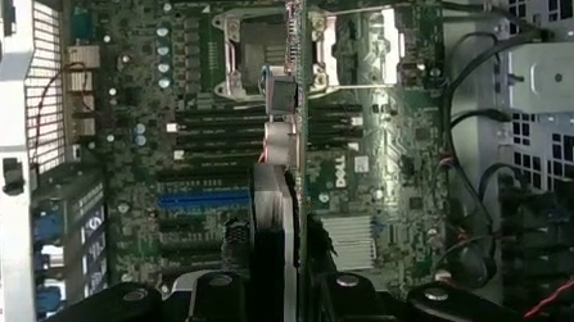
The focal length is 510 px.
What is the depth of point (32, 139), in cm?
29.2
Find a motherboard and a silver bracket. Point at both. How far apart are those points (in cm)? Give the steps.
Motherboard: at (172, 39), depth ~ 41.0 cm
Silver bracket: at (552, 77), depth ~ 34.8 cm
Offset in the image plane ~ 27.5 cm
Depth offset = 41.0 - 34.8 = 6.2 cm
Distance = sqrt(offset in the image plane**2 + depth offset**2) = sqrt(27.5**2 + 6.2**2) = 28.2 cm
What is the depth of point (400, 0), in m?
0.42
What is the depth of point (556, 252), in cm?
35.4
